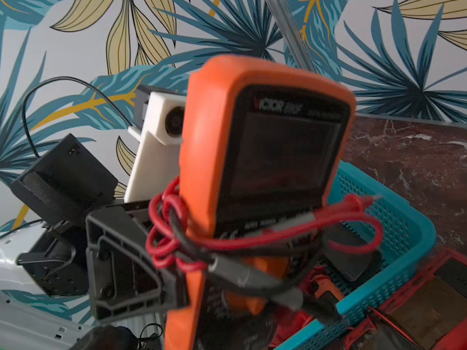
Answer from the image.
Q: Along the direction of approach, how far does the multimeter seen at (267,114) lie ahead of the tips? Tell me briefly.
A: 3.8 cm along the approach axis.
Q: is it lined up with the multimeter seen at (267,114) within 4.3 cm or not
A: No
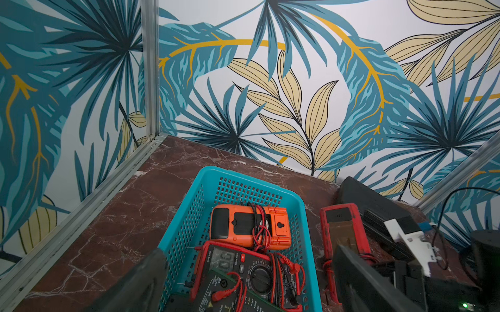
Q: Along the direction of approach, how far does the orange multimeter seen at (233,222) lie ahead of the tips? Tell me briefly.
A: 19.7 cm along the approach axis.
